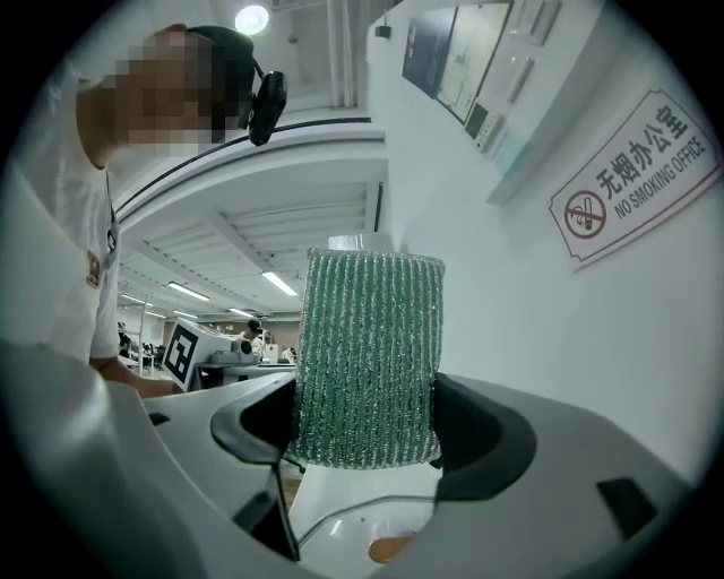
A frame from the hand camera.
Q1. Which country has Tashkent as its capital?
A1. Uzbekistan

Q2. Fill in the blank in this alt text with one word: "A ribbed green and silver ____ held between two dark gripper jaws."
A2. Sponge

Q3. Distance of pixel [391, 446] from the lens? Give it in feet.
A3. 0.3 ft

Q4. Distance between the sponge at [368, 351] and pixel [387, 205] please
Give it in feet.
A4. 4.9 ft

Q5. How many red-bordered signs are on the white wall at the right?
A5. Just one

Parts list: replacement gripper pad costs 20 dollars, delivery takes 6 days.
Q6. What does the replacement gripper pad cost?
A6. The replacement gripper pad costs 20 dollars.

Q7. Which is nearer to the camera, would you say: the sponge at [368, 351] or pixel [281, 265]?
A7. The sponge at [368, 351]

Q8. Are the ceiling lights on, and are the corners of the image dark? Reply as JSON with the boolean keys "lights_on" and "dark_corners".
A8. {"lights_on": true, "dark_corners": true}

